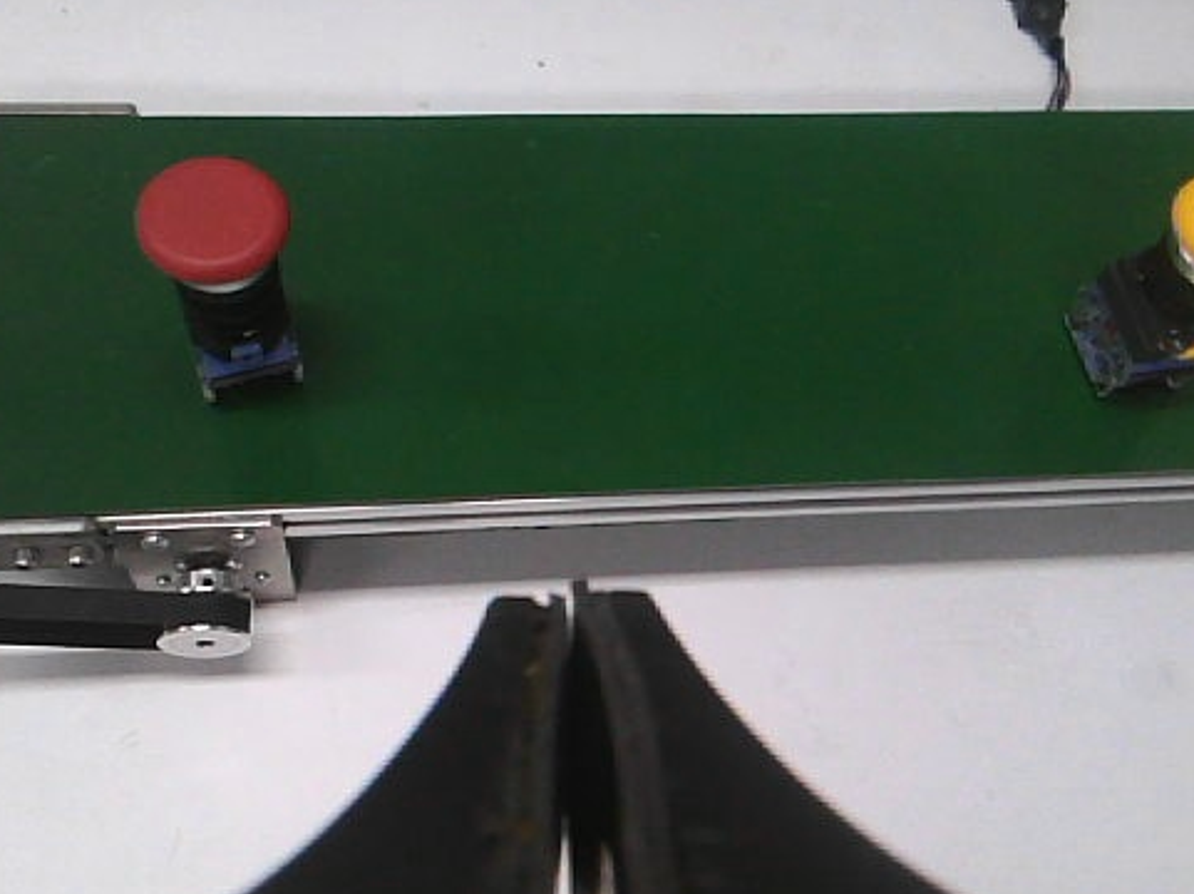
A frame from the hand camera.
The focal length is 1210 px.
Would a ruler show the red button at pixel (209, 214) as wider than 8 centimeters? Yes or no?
No
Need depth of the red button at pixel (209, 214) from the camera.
30.7 centimeters
